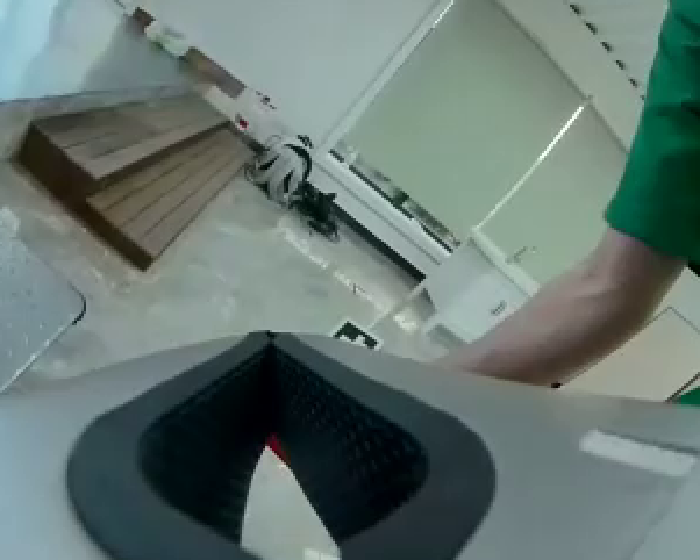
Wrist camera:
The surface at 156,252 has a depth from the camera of 1.2 meters.
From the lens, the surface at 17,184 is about 0.9 meters away.
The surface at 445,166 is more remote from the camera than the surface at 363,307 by 0.9 meters.
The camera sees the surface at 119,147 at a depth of 1.2 meters.
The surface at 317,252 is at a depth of 2.5 meters.
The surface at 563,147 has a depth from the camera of 3.4 meters.
